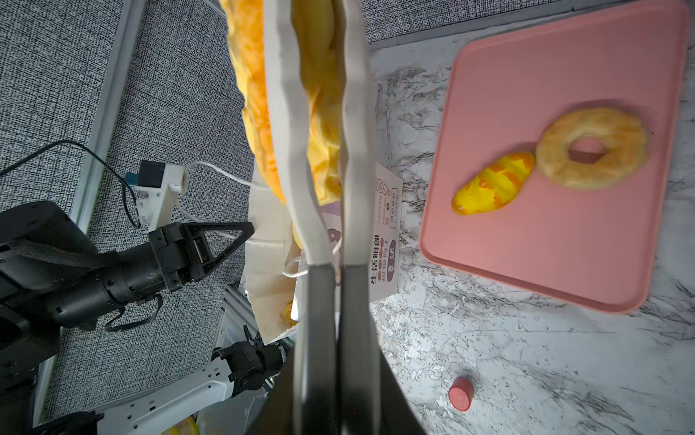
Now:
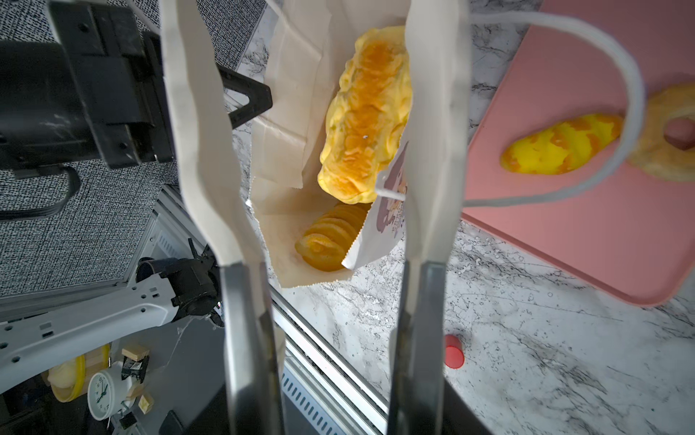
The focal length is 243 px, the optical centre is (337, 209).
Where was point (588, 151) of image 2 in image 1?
[511, 185]
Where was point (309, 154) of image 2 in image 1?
[288, 250]
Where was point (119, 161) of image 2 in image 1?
[174, 288]
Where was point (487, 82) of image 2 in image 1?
[429, 151]
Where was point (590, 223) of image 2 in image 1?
[545, 243]
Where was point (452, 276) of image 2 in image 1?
[446, 317]
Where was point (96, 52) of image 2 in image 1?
[164, 245]
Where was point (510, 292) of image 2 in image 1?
[500, 323]
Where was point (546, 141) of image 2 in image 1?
[476, 186]
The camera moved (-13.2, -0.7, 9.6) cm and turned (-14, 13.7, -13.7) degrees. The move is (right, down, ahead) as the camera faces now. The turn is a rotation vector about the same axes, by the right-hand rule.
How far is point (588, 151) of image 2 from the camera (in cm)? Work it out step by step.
In image 1: (511, 185)
Lens distortion: small
Corrected for the turn = (511, 185) rotated by (14, -13.7, 13.7) degrees = (446, 162)
Parallax in x = 446 - 588 = -142 px
Pixels from centre = 446 - 337 = 109 px
Depth = (focal length × move right - pixels from centre × move ahead) / parallax = (243 × (-13.2) - 109 × 9.6) / (-142) = (-3207.6 - 1046.4) / (-142) = -4254 / (-142) = 30.0 cm
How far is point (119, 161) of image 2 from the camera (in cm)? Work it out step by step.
In image 1: (174, 288)
Lens distortion: small
Corrected for the turn = (174, 288) rotated by (14, -13.7, 13.7) degrees = (69, 181)
Parallax in x = 69 - 119 = -50 px
Pixels from centre = 69 - 337 = -268 px
Depth = (focal length × move right - pixels from centre × move ahead) / parallax = (243 × (-13.2) - (-268) × 9.6) / (-50) = (-3207.6 - (-2572.8)) / (-50) = -634.8 / (-50) = 12.7 cm
